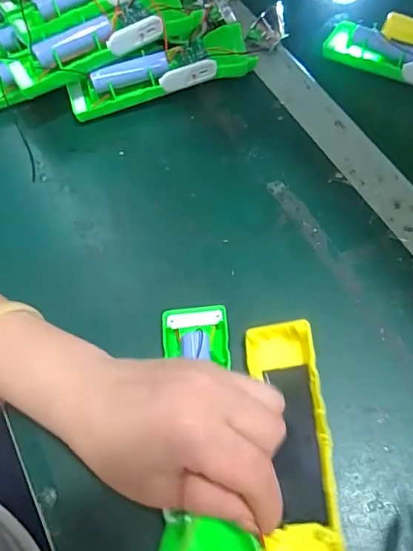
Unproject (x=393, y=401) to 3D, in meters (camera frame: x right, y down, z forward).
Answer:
(0.121, 0.082, 0.293)

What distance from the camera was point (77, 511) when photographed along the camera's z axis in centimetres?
28.1

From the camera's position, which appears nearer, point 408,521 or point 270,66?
point 408,521

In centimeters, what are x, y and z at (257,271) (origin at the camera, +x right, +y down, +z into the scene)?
(3.8, -0.3, 34.3)

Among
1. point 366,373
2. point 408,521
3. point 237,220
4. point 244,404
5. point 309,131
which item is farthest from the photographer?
point 309,131

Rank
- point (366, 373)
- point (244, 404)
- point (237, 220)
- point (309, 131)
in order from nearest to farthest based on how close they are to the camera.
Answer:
1. point (244, 404)
2. point (366, 373)
3. point (237, 220)
4. point (309, 131)

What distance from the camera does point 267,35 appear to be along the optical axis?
434 millimetres

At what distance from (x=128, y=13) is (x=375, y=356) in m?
0.345

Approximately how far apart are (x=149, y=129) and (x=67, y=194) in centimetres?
9.3

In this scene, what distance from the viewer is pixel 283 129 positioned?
0.406 meters

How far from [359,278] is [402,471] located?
0.132m

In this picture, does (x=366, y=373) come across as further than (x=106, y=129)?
No

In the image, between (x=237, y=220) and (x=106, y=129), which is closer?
(x=237, y=220)

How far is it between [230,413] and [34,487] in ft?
0.495

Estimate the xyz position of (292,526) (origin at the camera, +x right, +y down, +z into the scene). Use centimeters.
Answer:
(4.9, 14.0, 25.5)

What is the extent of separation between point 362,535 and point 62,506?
0.177m

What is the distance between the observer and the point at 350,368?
0.306m

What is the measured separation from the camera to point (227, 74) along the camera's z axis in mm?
421

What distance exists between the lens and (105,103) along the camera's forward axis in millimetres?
414

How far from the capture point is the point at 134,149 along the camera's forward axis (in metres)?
0.410

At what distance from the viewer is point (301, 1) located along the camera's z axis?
19.60 inches

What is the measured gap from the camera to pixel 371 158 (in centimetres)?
38.4

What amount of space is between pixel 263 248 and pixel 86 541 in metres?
0.223
